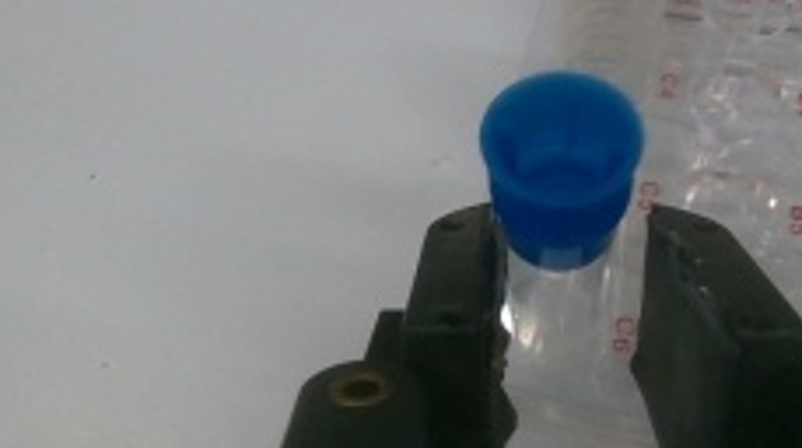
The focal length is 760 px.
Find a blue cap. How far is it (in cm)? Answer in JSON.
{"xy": [562, 124], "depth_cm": 7.3}
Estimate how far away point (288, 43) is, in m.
0.25
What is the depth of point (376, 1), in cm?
25.4
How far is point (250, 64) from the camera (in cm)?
24.4
